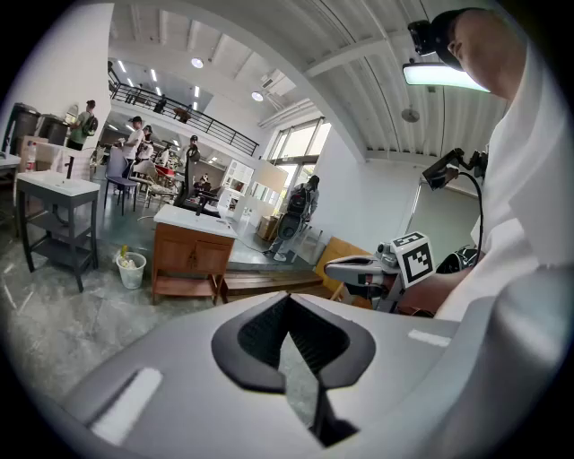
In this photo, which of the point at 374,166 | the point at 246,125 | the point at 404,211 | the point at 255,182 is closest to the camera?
the point at 404,211

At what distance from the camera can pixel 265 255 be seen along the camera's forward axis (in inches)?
90.59

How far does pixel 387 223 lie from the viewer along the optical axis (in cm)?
202.2

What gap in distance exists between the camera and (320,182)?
10.614ft

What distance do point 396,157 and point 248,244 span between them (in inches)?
128.02

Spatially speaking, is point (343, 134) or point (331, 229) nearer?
point (343, 134)

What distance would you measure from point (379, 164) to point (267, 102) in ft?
21.260

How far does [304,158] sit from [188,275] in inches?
176.85

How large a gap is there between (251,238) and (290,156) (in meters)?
3.844

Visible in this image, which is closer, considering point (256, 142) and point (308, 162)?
point (308, 162)

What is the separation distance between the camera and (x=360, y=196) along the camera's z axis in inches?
96.12

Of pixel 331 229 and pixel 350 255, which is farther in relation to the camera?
pixel 331 229

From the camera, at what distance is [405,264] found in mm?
176

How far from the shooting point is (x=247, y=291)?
1.402m

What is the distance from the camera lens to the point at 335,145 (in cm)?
310.0

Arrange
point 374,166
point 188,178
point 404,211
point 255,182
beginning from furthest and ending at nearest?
point 255,182 > point 374,166 > point 404,211 > point 188,178

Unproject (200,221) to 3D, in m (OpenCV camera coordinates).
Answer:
(-0.716, -0.051, 1.021)

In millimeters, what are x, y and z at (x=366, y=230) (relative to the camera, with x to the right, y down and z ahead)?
(1461, 53, 2254)

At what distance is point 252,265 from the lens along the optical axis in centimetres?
180.9

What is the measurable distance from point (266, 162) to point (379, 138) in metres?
2.813

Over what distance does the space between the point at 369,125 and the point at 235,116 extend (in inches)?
262.11

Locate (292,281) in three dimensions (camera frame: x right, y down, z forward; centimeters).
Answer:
(10.0, 80.4, 196.0)

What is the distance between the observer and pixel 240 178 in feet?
17.133
